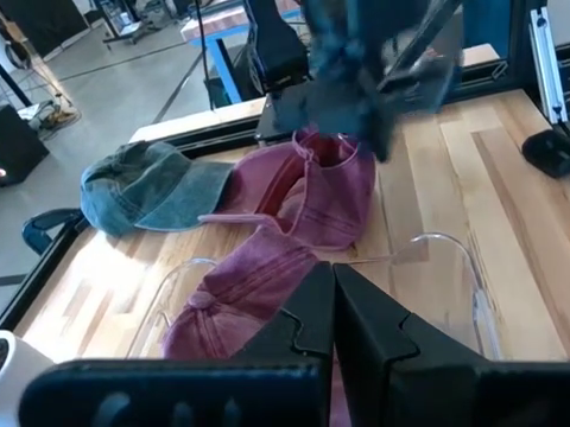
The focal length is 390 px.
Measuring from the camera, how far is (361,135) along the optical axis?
0.327 m

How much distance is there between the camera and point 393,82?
13.51 inches

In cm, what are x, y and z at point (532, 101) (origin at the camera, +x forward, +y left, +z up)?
(54.9, -36.7, 16.6)

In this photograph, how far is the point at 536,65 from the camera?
50.6 cm

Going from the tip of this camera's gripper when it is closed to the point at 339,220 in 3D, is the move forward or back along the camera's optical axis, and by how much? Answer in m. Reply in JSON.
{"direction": "forward", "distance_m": 0.333}

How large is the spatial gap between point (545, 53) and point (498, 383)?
60.9 centimetres

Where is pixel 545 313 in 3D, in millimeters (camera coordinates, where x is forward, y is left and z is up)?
(331, -235, -90)

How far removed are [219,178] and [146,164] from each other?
149 mm

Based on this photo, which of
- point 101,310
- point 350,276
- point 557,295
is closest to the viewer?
point 350,276

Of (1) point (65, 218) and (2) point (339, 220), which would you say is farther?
(1) point (65, 218)

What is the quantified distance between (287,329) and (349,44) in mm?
252

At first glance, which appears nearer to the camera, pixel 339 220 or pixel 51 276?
pixel 339 220

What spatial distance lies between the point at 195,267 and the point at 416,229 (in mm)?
287

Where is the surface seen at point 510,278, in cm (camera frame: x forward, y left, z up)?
(35.9, -21.8, -6.3)

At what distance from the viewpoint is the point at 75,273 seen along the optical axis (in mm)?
593

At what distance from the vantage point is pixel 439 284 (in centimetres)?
38.3

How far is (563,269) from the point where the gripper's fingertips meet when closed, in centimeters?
34.4

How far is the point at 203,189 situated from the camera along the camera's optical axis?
22.66 inches

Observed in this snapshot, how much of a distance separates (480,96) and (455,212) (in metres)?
0.265

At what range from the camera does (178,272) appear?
0.524 metres

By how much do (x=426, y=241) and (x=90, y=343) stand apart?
424 mm

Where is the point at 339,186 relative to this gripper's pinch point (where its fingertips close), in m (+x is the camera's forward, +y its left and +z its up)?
(0.329, -0.046, 0.051)

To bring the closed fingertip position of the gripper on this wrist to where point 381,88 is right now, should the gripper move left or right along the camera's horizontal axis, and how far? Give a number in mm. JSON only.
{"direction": "right", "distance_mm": 72}

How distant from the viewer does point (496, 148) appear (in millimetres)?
494

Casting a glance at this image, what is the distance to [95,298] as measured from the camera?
54.1 centimetres

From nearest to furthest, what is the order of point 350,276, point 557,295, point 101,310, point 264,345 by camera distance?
point 264,345 → point 350,276 → point 557,295 → point 101,310

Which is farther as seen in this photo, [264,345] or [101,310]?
[101,310]
